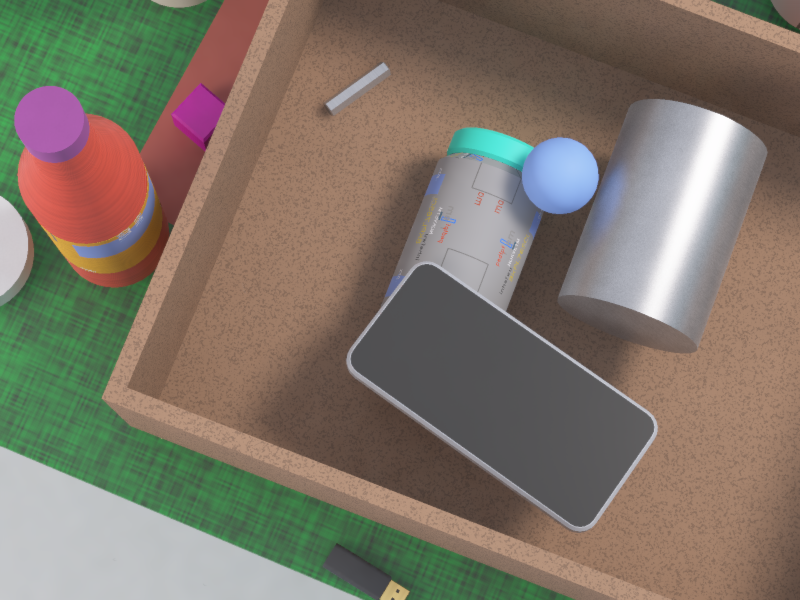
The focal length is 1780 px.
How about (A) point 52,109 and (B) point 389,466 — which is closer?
(A) point 52,109

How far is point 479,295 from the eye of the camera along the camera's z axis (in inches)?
36.25

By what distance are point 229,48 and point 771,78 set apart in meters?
0.305

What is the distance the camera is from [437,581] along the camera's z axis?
96.7 centimetres

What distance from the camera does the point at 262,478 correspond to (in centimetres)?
97.4

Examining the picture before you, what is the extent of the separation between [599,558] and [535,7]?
0.304 meters

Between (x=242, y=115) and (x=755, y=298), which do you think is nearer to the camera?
(x=242, y=115)

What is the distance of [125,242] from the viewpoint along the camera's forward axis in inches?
35.43

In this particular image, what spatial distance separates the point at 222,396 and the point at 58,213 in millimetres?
178

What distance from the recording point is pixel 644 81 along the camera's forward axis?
3.344ft

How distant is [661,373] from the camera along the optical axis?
0.989 meters

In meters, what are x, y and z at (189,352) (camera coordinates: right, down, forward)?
(-0.116, 0.029, 0.982)

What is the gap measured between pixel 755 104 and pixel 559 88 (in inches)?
4.35

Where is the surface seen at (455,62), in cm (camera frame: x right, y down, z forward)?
(3.2, -13.6, 101.8)

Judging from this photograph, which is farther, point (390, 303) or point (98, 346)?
point (98, 346)

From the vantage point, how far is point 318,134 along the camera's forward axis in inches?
39.65

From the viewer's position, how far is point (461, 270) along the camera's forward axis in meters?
0.931
